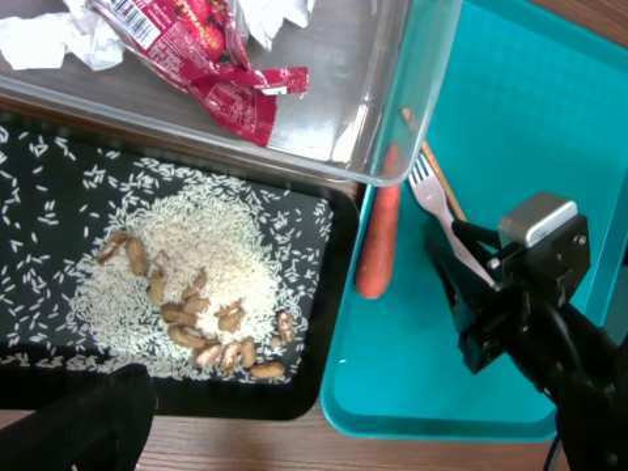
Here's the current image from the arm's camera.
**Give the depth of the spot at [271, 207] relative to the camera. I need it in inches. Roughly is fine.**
14 in.

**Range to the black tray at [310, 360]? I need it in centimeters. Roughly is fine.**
The depth is 37 cm.

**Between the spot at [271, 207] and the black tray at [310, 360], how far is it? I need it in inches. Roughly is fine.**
That's roughly 5 in.

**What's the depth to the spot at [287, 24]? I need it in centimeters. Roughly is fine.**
Looks like 32 cm.

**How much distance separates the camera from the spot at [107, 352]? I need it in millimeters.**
The camera is 335 mm from the spot at [107, 352].

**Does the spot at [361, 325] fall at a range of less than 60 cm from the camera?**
yes

